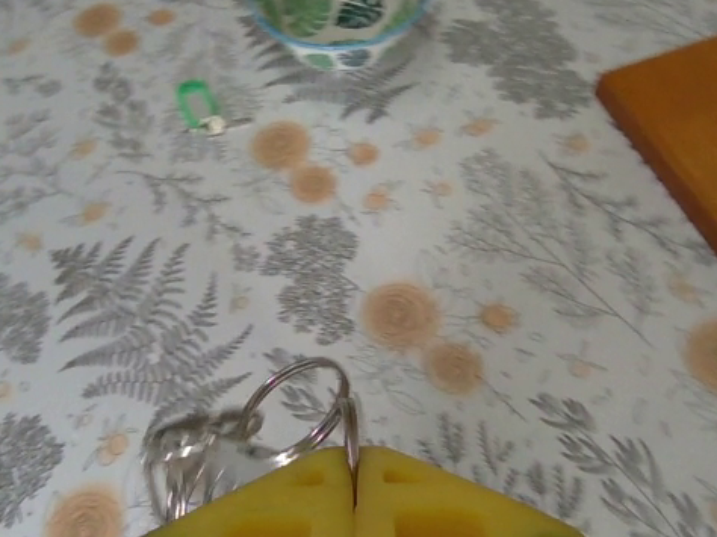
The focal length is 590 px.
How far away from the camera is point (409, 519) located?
0.071 meters

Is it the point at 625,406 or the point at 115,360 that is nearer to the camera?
the point at 625,406

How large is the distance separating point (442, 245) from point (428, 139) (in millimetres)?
80

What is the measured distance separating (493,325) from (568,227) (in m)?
0.078

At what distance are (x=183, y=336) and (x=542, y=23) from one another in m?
0.335

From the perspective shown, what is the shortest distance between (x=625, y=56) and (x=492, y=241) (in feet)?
0.590

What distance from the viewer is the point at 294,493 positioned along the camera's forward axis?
0.247ft

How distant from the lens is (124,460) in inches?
12.09

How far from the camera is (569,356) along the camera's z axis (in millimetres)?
315

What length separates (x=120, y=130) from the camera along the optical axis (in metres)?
0.414

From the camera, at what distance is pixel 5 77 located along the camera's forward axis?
0.450 m

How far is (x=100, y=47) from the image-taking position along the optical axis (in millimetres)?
457

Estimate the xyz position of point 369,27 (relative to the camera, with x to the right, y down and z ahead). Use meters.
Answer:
(0.008, -0.176, 0.428)

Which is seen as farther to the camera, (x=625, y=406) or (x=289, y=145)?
(x=289, y=145)

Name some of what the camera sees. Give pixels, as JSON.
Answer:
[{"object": "thin metal keyring", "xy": [298, 409]}]

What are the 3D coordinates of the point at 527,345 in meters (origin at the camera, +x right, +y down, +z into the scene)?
(0.090, 0.041, 0.319)

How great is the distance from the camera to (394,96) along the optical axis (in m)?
0.409

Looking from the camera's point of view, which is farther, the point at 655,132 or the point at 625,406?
the point at 655,132
